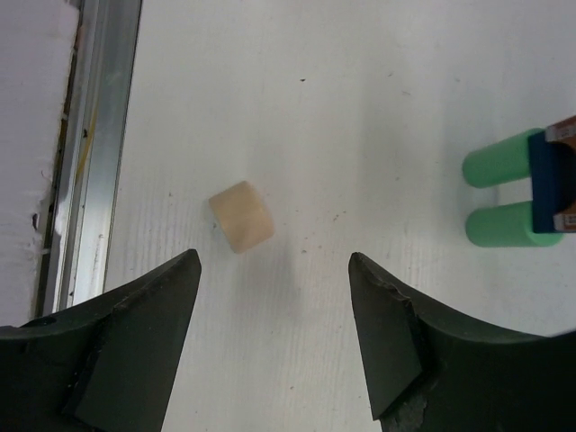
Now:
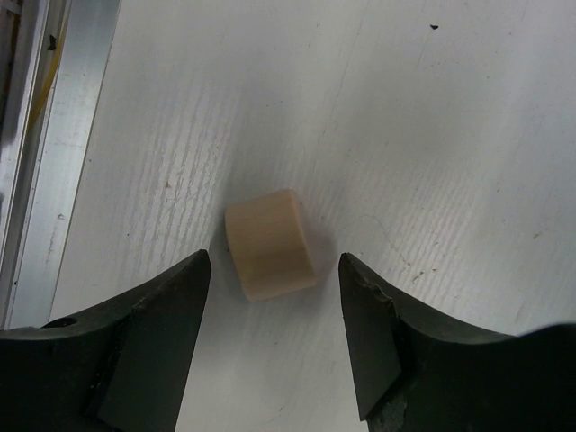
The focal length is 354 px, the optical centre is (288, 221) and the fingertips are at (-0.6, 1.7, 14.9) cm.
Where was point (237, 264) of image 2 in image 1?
[224, 232]
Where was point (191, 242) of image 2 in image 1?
[190, 227]
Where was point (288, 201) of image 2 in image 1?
[246, 187]
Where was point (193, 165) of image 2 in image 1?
[184, 178]
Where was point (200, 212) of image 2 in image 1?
[193, 206]
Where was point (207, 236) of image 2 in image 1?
[200, 220]
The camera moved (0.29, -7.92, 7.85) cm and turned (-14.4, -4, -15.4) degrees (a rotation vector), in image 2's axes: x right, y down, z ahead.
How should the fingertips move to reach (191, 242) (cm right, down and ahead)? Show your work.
Same point in image 1: (190, 227)
Lens distortion: small
Without the rotation = (190, 227) rotated by (14.4, 4, 15.4) degrees = (227, 114)
Parallax in y = 114 - 242 = -128 px
Pixels from centre = 114 - 221 = -107 px
Depth = (focal length × move down - pixels from centre × move ahead) / parallax = (354 × (-7.92) - (-107) × 7.85) / (-128) = (-2803.68 - (-839.95)) / (-128) = -1963.73 / (-128) = 15.3 cm
Right of the camera = (x - centre x) × depth / focal length = (191 - 288) × 15.3 / 354 = -4.2 cm
Down from the camera = (y - centre y) × depth / focal length = (242 - 221) × 15.3 / 354 = 0.9 cm
Offset = (right, down, depth) - fingertips = (-4.2, 0.9, 15.3) - (-0.6, 1.7, 14.9) = (-3.6, -0.8, 0.4) cm
Between the fingers? maybe
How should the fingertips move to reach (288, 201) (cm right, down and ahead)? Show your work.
Same point in image 1: (246, 187)
Lens distortion: small
Without the rotation = (246, 187) rotated by (14.4, 4, 15.4) degrees = (292, 87)
Parallax in y = 87 - 201 = -114 px
Pixels from centre = 87 - 221 = -134 px
Depth = (focal length × move down - pixels from centre × move ahead) / parallax = (354 × (-7.92) - (-134) × 7.85) / (-114) = (-2803.68 - (-1051.9)) / (-114) = -1751.78 / (-114) = 15.4 cm
Right of the camera = (x - centre x) × depth / focal length = (288 - 288) × 15.4 / 354 = 0.0 cm
Down from the camera = (y - centre y) × depth / focal length = (201 - 221) × 15.4 / 354 = -0.9 cm
Offset = (right, down, depth) - fingertips = (0.0, -0.9, 15.4) - (-0.6, 1.7, 14.9) = (0.6, -2.6, 0.5) cm
Between the fingers? no
